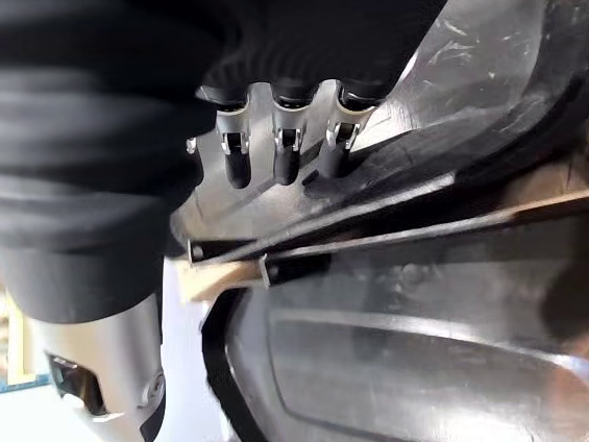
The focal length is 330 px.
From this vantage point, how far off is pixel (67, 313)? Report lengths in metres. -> 0.061 metres
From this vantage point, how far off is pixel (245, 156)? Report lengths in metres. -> 0.158 metres
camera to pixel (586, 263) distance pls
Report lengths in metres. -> 0.120 metres
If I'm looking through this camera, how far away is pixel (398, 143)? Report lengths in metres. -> 0.148 metres
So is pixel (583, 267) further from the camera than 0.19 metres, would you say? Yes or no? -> No
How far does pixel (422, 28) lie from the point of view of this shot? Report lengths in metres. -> 0.077 metres
